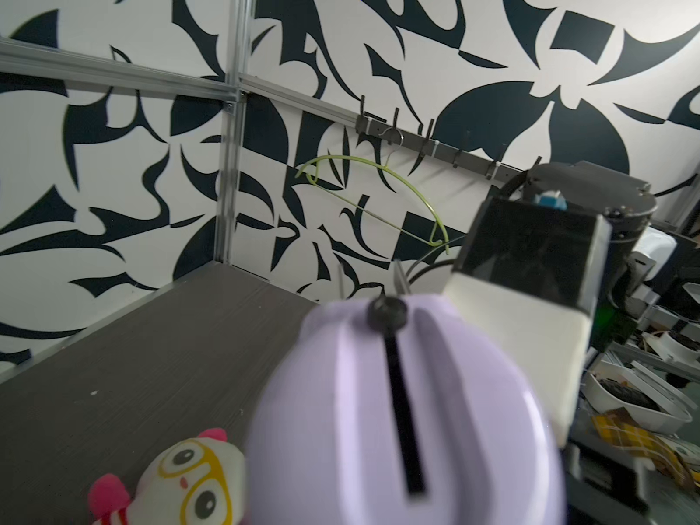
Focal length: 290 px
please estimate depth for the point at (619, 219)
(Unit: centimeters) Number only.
11.7
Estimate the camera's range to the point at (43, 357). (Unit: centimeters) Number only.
54.4
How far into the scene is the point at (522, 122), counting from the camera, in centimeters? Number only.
57.4
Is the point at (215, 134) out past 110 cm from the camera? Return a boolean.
False
